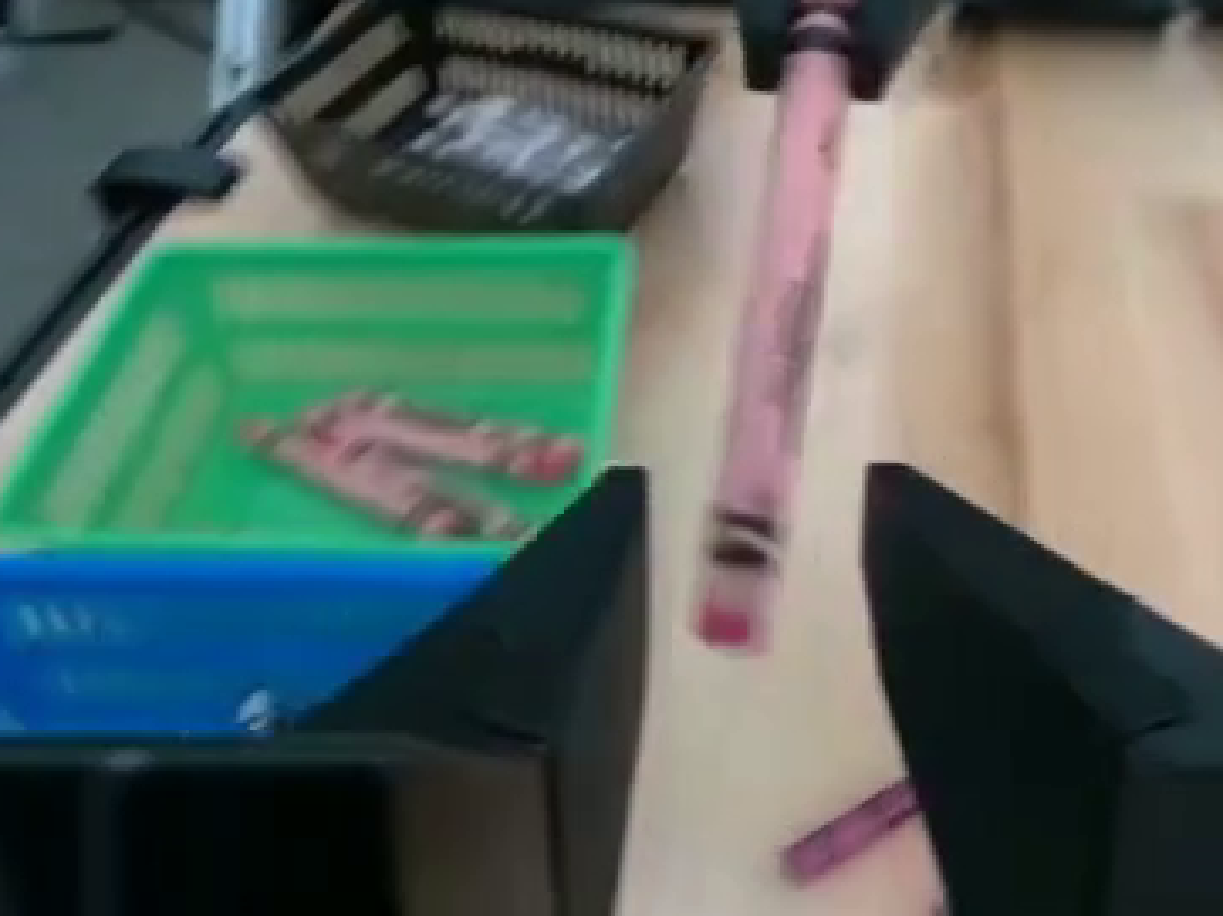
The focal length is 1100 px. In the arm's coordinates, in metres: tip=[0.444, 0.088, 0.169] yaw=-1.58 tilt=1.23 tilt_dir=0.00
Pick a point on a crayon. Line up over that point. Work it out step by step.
Crayon: pixel (782, 261)
Going straight down, the gripper lands at: (773, 503)
Error right in the picture ≈ 0.003 m
Error up in the picture ≈ 0.020 m
Picture right, in the arm's axes = (cos(yaw), sin(yaw)) = (cos(-1.58), sin(-1.58)) = (-0.009, -1.000)
Picture up, in the arm's axes = (-sin(yaw), cos(yaw)) = (1.000, -0.009)
Move = error right × picture right + error up × picture up = 0.003 × (-0.009, -1.000) + 0.020 × (1.000, -0.009) = (0.020, -0.003) m
Target = tip + move = (0.444, 0.088) + (0.020, -0.003) = (0.464, 0.085) m
Length of the move = √(0.020² + (-0.003)²) = 0.02022 m
Already lined up (within 0.02 m)? 0.02022 ≥ 0.02, so no
